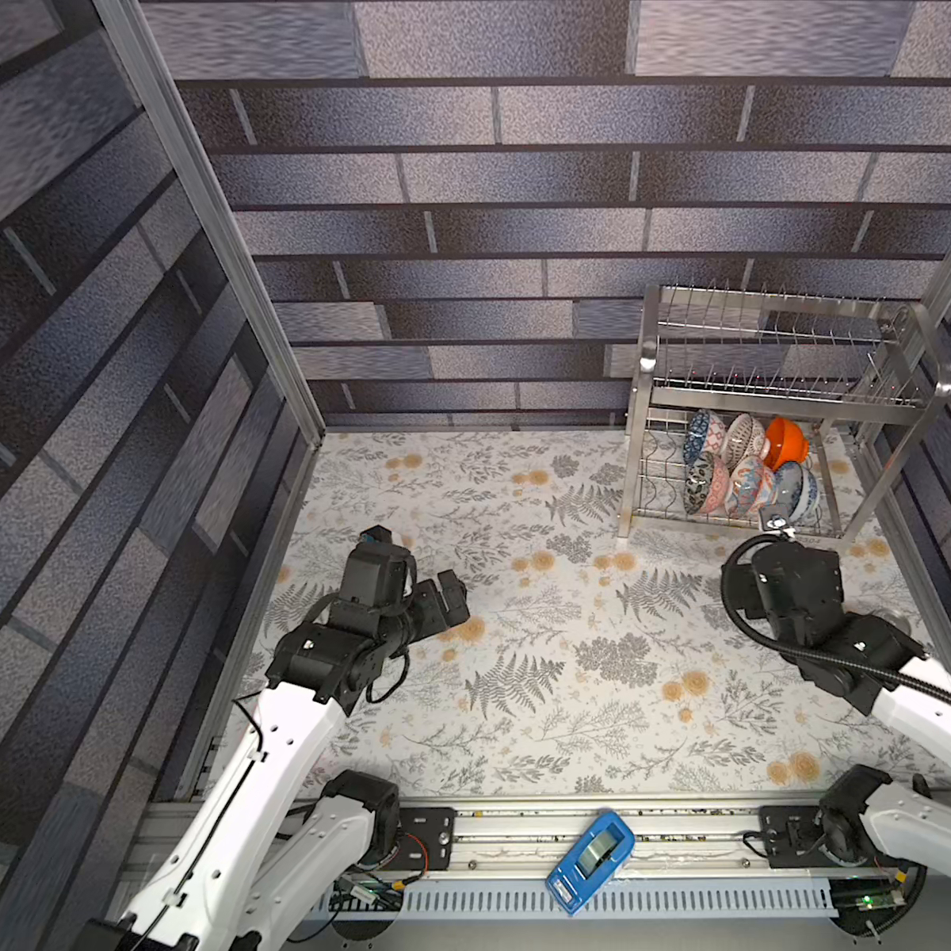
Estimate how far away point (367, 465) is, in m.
1.180
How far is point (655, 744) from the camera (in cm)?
83.7
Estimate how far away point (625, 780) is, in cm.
80.4
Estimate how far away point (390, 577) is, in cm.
58.8
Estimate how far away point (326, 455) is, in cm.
120.2
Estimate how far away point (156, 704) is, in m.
0.792
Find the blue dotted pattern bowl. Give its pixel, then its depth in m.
(699, 426), 1.161 m
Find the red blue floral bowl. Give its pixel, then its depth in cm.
(750, 490), 107.9 cm
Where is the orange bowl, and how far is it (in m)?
(786, 442), 1.062 m
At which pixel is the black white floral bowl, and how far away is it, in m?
(697, 475), 1.094 m
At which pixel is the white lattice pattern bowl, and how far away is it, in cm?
(738, 436), 115.8 cm
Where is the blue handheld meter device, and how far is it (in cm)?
(603, 845), 70.2 cm
